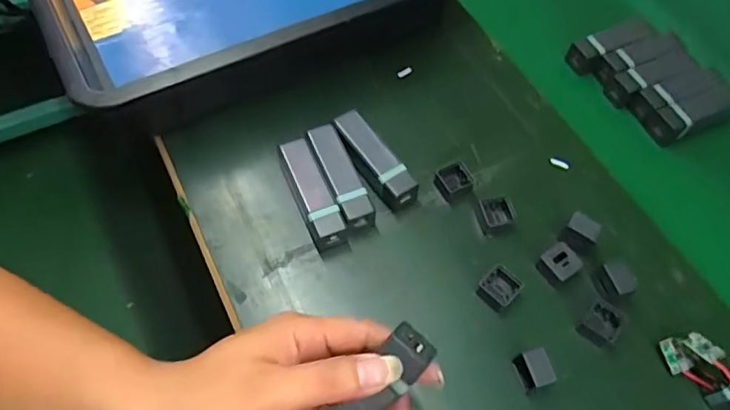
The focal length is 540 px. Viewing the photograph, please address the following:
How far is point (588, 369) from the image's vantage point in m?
0.38

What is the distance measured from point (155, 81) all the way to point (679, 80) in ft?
1.50

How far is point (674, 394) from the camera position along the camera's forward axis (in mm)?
372

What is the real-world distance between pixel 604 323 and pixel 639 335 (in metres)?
0.03

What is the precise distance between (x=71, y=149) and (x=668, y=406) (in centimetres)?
133.2

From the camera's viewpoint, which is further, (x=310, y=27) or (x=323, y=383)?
(x=310, y=27)

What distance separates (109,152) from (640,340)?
124.2cm

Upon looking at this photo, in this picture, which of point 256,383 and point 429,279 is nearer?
point 256,383

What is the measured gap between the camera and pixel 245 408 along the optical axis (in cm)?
26.0

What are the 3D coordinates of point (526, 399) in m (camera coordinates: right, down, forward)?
(0.111, 0.133, 0.370)

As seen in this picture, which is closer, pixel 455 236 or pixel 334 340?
pixel 334 340

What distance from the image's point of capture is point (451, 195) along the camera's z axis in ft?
1.47

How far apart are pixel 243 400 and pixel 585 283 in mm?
267

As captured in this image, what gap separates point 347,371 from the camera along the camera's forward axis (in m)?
0.27

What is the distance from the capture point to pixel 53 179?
1.34 m

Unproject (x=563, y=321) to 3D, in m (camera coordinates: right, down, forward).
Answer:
(0.145, 0.085, 0.393)

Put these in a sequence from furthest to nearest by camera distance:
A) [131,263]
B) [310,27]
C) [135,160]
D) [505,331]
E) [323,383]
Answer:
[131,263] > [135,160] > [310,27] > [505,331] > [323,383]

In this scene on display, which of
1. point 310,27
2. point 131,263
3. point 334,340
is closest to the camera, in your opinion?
point 334,340

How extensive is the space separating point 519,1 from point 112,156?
4.558 ft

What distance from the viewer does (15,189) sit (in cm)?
134.6

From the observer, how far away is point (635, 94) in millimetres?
505

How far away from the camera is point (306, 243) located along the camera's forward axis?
420 mm

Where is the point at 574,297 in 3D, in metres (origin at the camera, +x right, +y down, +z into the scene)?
(0.155, 0.069, 0.399)
